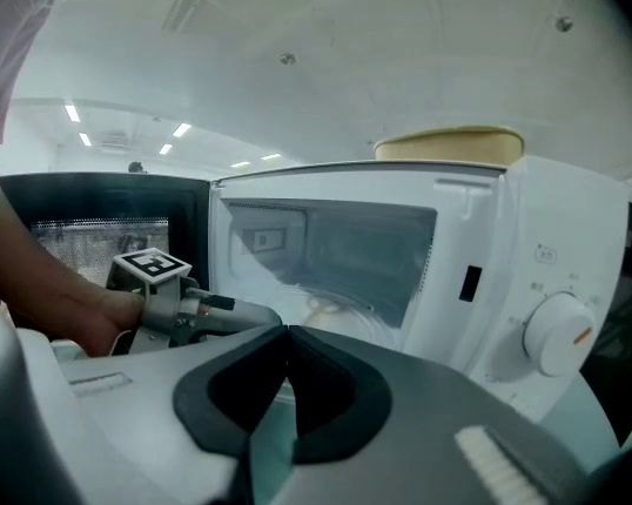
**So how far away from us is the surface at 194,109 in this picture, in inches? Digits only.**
71.4

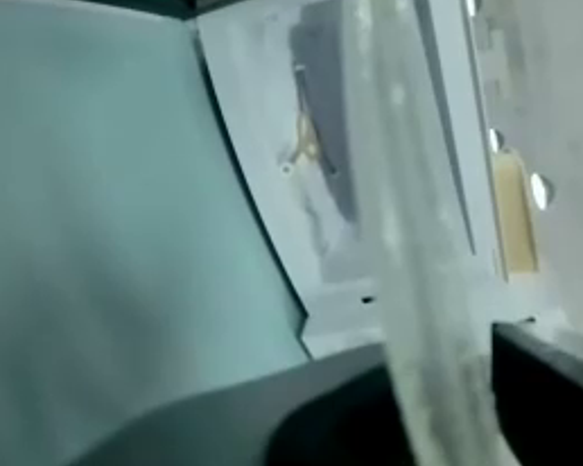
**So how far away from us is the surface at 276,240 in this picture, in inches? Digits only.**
15.5

